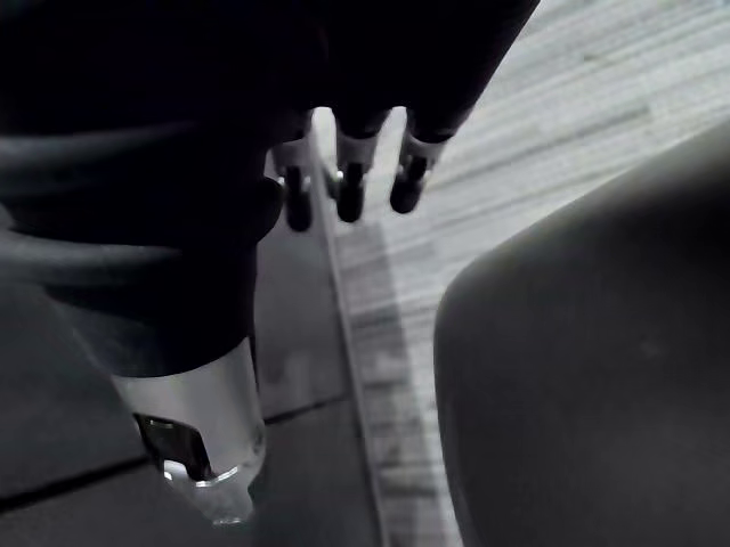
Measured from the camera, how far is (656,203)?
0.446 feet

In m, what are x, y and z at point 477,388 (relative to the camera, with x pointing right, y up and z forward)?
(0.076, -0.064, 0.217)

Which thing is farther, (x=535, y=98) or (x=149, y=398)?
(x=535, y=98)

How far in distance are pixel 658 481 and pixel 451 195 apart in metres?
0.531

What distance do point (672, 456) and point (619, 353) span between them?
4.6cm

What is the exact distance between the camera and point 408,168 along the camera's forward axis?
0.428ft

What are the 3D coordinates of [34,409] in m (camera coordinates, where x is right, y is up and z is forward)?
(-0.123, -0.047, 0.130)

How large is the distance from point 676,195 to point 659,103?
0.532 metres

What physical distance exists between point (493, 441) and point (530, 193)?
1.555ft

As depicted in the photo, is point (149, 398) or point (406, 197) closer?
point (149, 398)

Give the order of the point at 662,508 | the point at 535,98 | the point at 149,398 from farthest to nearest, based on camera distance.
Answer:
the point at 535,98, the point at 662,508, the point at 149,398

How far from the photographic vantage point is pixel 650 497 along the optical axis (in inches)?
5.63

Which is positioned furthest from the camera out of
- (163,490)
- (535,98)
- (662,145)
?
(535,98)

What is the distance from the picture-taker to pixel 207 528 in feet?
0.596

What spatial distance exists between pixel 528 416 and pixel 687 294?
93 millimetres

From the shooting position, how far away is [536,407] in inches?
7.33

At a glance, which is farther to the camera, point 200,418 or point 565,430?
point 565,430

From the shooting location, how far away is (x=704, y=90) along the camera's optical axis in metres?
0.476

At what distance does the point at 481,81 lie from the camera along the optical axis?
80 millimetres

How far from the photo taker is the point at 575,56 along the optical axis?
0.560m

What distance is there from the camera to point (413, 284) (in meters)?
0.618

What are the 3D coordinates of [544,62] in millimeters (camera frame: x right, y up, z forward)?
(317, 378, 581)

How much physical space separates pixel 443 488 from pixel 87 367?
549 millimetres
